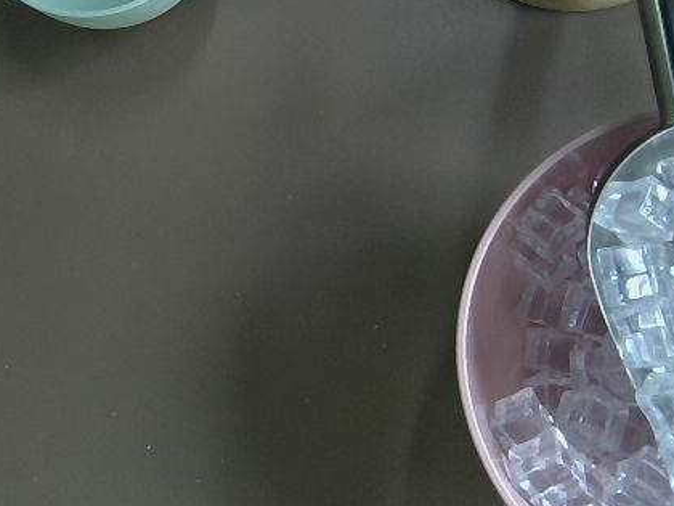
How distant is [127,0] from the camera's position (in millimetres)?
414

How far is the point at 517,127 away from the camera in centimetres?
40.3

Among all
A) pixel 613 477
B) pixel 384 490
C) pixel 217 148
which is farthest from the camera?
pixel 217 148

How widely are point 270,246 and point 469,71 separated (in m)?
0.14

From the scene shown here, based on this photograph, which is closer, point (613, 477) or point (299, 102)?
point (613, 477)

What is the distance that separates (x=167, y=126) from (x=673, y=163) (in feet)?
0.85

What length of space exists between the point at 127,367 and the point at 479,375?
0.623 ft

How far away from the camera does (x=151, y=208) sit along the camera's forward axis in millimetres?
408

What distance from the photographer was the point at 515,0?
41.1cm

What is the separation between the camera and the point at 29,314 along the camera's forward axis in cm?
40.3

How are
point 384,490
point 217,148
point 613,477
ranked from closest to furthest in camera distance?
point 613,477 → point 384,490 → point 217,148

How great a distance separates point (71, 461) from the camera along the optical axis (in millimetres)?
391

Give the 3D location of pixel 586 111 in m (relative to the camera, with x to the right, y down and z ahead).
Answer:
(0.133, -0.075, 0.402)

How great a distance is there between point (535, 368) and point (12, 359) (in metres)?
0.28

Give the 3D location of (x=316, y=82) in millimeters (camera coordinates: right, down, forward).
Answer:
(-11, -95, 413)

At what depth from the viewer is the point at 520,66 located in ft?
1.34

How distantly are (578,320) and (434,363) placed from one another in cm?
7.7

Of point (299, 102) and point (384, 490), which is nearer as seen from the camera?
point (384, 490)

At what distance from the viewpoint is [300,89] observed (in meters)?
0.41

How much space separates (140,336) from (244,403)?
6.8cm

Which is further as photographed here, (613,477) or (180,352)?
(180,352)

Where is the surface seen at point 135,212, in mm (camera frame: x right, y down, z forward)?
(-113, -22, 408)

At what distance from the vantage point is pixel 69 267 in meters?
0.41
